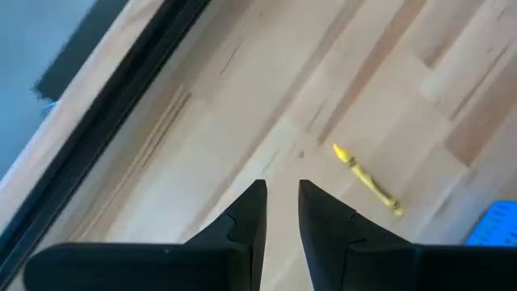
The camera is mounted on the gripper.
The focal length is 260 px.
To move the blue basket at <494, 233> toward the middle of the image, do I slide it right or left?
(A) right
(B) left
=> (B)
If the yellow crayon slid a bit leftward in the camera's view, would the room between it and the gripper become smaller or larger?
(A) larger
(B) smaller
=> (B)
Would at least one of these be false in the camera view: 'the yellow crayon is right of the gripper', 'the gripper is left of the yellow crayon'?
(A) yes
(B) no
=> (B)
